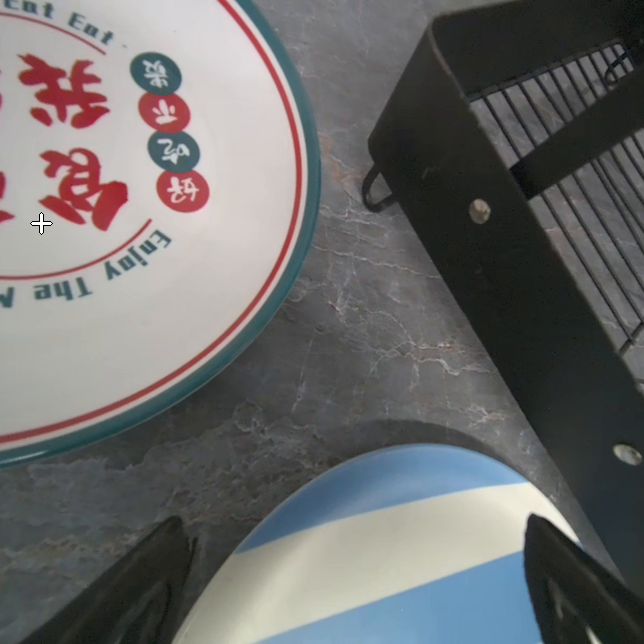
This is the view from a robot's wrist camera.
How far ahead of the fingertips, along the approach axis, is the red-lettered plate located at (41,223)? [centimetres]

6.2 centimetres

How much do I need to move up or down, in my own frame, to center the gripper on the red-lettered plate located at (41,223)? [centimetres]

up by 6.3 centimetres

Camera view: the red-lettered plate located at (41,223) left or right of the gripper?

left

